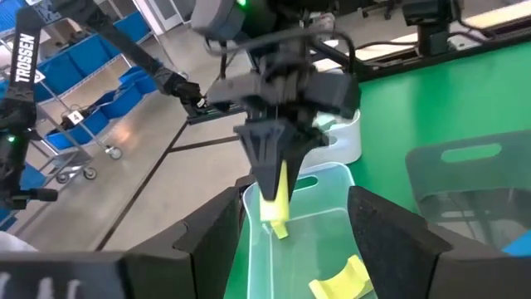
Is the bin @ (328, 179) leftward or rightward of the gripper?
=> right
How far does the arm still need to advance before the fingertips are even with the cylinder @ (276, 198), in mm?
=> about 132 millimetres
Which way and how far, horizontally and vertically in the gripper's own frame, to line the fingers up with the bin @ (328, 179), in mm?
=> right by 70 millimetres and down by 101 millimetres
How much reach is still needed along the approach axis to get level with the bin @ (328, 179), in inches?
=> about 8.5 inches
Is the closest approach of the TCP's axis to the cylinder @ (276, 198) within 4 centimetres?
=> no
